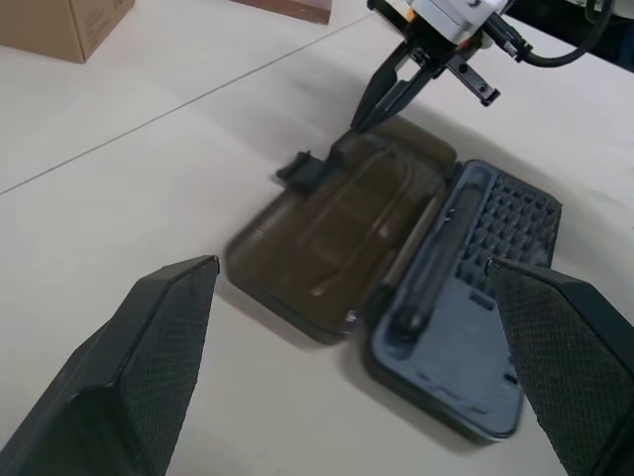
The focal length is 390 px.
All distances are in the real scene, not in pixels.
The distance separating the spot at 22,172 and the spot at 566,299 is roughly 0.29m.
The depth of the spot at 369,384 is 0.19m.
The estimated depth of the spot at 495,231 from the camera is 0.27m.
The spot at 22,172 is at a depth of 0.24m.
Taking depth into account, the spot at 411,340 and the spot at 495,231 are 0.12m apart.
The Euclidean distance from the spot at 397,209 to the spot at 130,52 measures 0.28m.
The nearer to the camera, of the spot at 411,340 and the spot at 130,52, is the spot at 411,340.
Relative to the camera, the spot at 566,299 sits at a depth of 0.07m.
